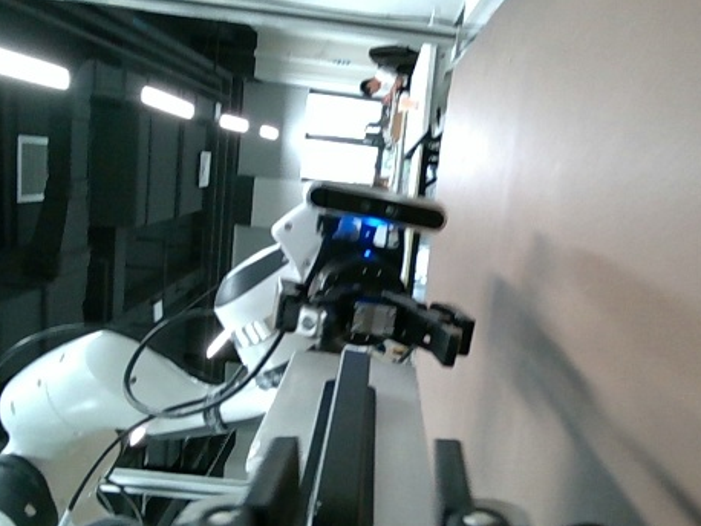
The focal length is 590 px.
- Which object, the bar @ (349, 422) or the spot at (609, 279), has more distance to the camera?
= spot at (609, 279)
- Which lies at the greater depth: the spot at (553, 488) or the spot at (270, 12)?
= spot at (270, 12)
- What is the Euclidean distance between the bar @ (349, 422) and the spot at (553, 488) in m? Leave out the unit.
= 0.310
- Checking: how far is the spot at (559, 514) from my camera right now in m? Leave out the unit.
= 0.388
